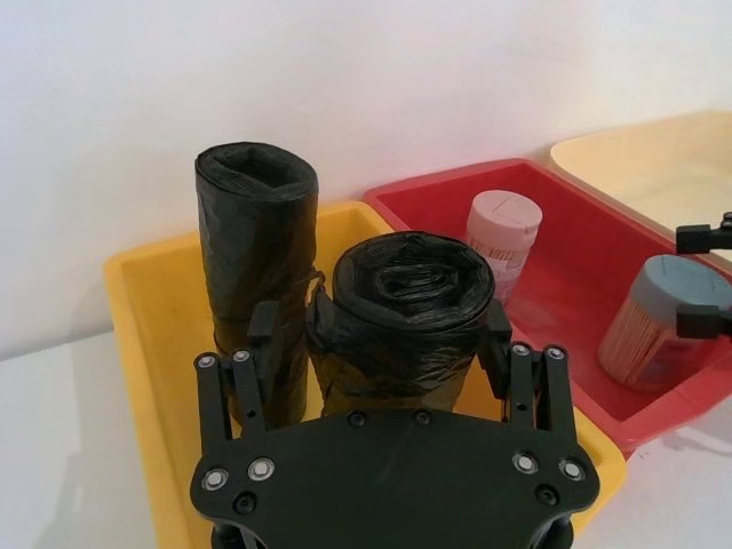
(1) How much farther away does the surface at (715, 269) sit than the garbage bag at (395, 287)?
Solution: 17cm
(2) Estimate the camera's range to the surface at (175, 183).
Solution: 28cm
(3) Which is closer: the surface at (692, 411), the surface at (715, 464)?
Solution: the surface at (692, 411)
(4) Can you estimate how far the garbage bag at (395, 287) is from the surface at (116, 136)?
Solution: 21cm
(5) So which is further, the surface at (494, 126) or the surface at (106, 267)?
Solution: the surface at (494, 126)
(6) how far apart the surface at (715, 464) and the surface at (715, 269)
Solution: 12cm
